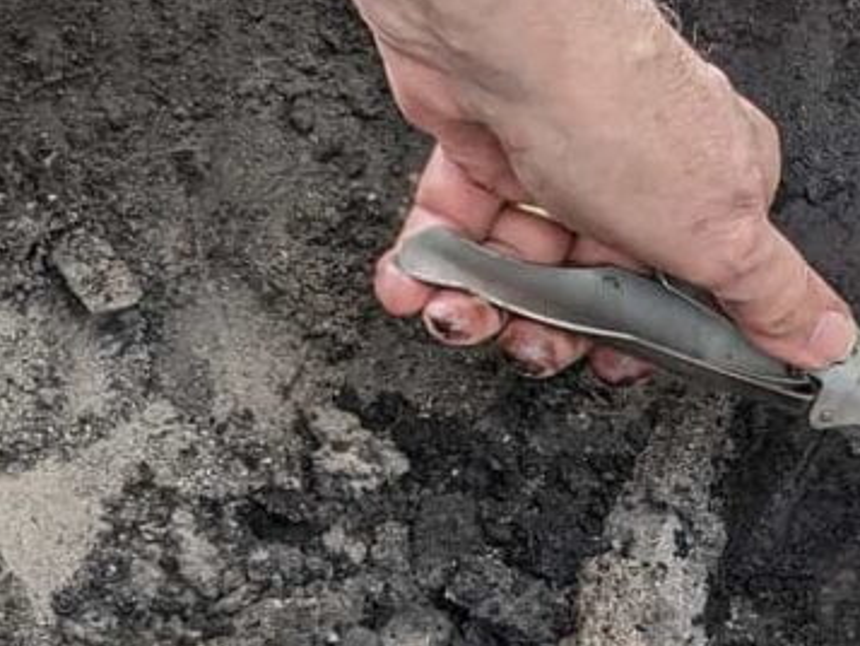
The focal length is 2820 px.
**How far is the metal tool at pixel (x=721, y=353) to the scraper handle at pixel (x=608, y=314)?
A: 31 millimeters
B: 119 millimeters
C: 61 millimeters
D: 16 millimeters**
A

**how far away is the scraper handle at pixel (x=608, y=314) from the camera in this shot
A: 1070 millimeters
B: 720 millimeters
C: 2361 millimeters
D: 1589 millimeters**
B

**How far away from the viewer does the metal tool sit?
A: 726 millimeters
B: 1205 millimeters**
A

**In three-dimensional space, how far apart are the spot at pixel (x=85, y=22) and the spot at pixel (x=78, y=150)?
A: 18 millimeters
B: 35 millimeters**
B

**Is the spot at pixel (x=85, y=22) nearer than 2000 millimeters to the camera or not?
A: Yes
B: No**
A

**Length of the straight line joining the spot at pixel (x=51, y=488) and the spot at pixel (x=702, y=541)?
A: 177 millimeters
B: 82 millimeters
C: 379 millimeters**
A

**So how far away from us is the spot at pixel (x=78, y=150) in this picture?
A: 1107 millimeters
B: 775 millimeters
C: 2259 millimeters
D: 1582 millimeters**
B

